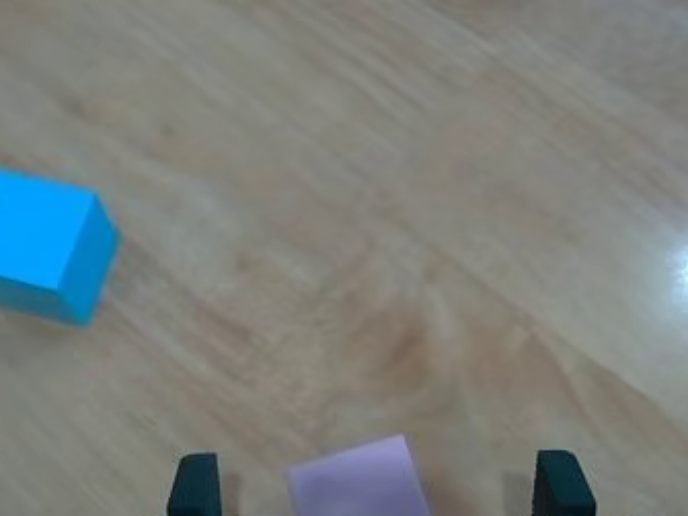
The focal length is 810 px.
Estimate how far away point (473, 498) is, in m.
0.22
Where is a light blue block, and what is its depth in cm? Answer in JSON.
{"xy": [37, 245], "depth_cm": 21.3}
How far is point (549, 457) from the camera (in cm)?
17.6
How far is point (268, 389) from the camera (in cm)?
22.9
